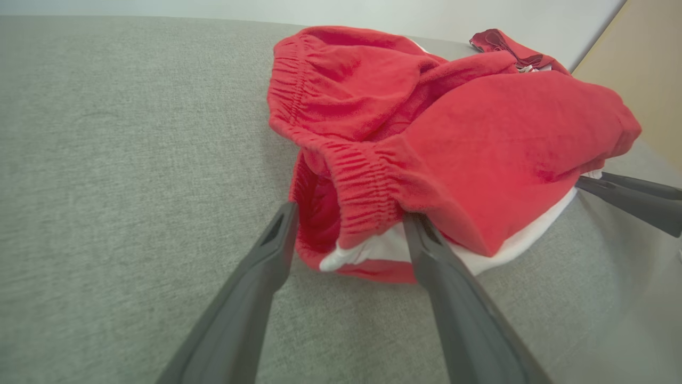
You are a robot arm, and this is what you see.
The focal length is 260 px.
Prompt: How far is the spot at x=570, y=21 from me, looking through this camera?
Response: Roughly 882 mm.

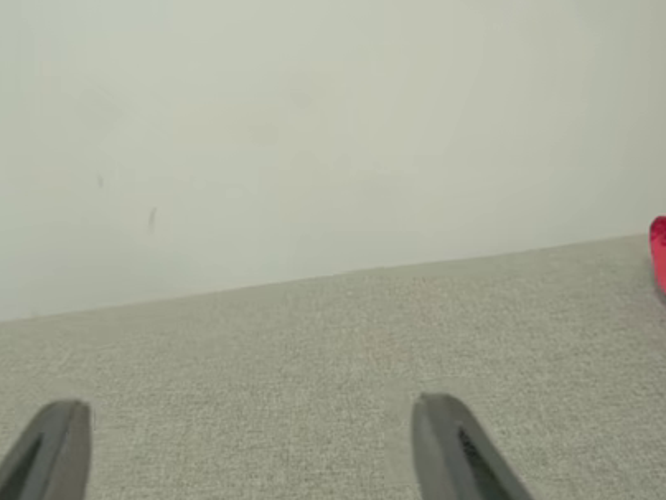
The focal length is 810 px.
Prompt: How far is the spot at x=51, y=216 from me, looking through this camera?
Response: Roughly 631 mm.

